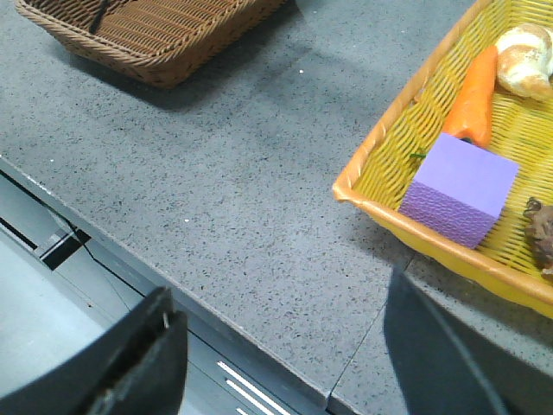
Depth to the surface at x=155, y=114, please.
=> Approximately 464 millimetres.
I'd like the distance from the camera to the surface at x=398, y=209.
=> Approximately 324 millimetres.
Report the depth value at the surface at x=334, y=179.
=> Approximately 399 millimetres.
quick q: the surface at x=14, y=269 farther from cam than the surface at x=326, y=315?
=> Yep.
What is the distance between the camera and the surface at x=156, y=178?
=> Approximately 407 millimetres.
